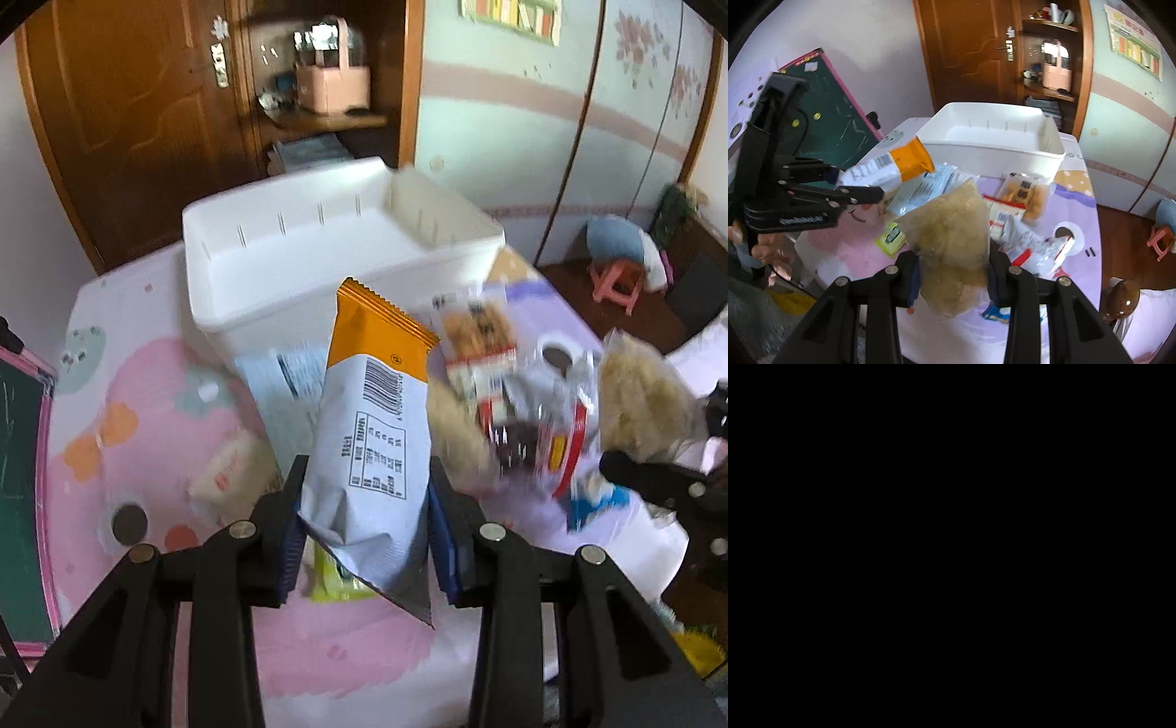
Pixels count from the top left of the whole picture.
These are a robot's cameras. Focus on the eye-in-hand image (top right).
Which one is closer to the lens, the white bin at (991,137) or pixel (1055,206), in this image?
pixel (1055,206)

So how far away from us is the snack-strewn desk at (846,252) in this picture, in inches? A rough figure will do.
11 inches

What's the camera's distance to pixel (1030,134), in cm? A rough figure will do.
47 centimetres

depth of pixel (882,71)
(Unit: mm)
924 millimetres

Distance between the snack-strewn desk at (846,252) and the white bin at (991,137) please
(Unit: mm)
472 millimetres

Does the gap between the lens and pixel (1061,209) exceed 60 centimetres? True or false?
false

